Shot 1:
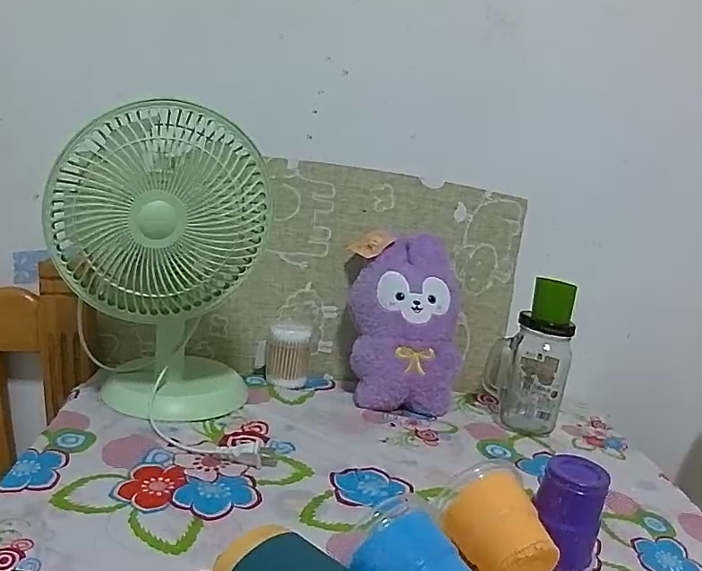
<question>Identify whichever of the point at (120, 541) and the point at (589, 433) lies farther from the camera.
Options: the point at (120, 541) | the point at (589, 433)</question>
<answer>the point at (589, 433)</answer>
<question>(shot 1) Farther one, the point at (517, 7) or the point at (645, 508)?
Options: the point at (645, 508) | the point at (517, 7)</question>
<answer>the point at (517, 7)</answer>
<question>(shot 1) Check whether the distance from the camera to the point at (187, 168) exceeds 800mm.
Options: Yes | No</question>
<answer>No</answer>
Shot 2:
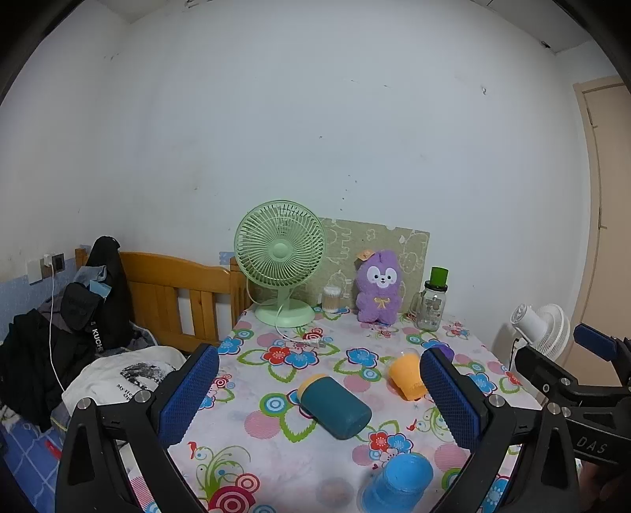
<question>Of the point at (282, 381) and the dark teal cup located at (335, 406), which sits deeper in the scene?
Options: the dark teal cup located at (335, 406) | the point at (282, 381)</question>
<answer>the point at (282, 381)</answer>
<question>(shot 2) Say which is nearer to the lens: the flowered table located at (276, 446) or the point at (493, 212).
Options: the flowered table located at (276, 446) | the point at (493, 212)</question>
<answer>the flowered table located at (276, 446)</answer>
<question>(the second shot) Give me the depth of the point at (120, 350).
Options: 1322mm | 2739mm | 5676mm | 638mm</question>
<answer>638mm</answer>
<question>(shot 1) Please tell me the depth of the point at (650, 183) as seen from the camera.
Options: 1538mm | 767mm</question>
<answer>767mm</answer>
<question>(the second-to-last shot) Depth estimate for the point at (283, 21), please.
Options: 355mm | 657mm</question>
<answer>657mm</answer>
